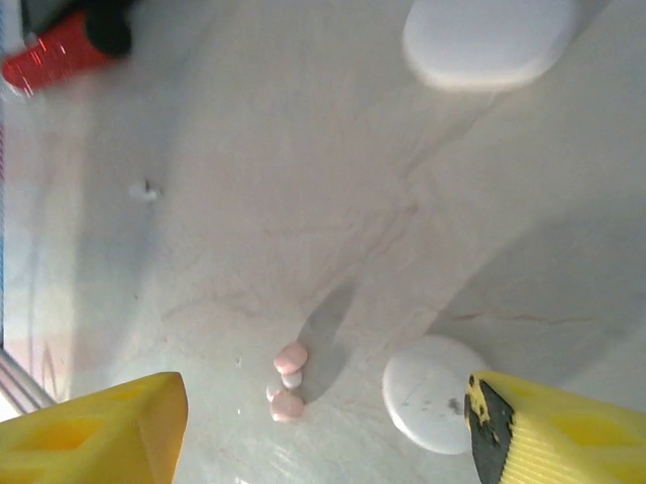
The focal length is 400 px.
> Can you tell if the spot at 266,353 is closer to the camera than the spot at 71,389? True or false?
True
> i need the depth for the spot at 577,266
Roughly 0.148 meters
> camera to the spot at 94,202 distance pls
Roughly 0.389 meters
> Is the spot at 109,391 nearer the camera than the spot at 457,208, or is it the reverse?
The spot at 109,391
